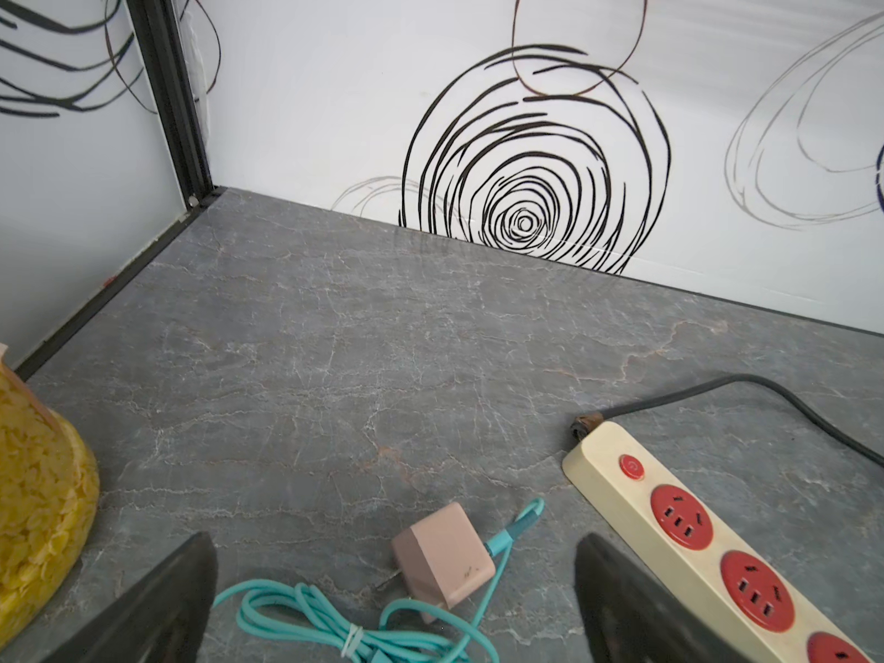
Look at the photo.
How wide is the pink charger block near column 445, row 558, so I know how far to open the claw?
Roughly 0.046 m

